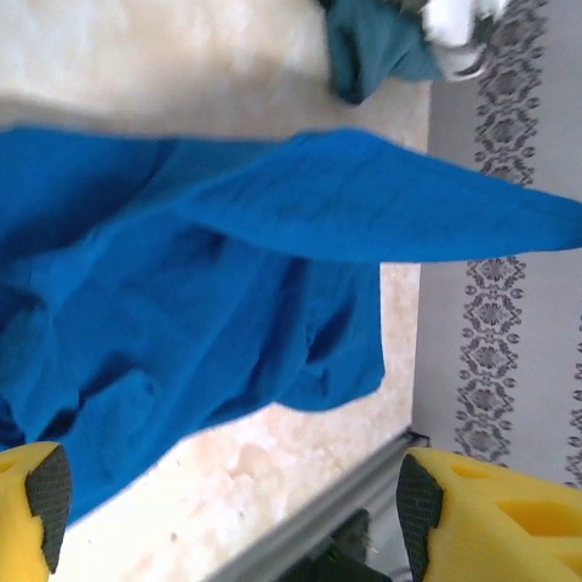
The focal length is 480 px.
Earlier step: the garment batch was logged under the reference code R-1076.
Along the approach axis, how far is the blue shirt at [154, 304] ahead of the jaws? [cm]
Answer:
About 16.8 cm
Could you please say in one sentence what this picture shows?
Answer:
A piece of blue fabric lies on a mottled beige surface, with parts of a yellow gripper visible at the lower corners.
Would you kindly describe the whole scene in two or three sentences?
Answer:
A large, crumpled blue cloth lies across a beige, marbled surface, with one end extending towards the right edge of the picture. Dark teal and white items are partly visible near the top, and a grey material with dark ornamental bands runs down the right side. Two yellow gripper fingers with dark pads show at the bottom corners.
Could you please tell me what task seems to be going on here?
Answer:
It looks as though the gripper is being used to handle or fold the blue cloth, though the exact task isn't certain.
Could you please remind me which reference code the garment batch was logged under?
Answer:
The garment batch was logged under R-1076.
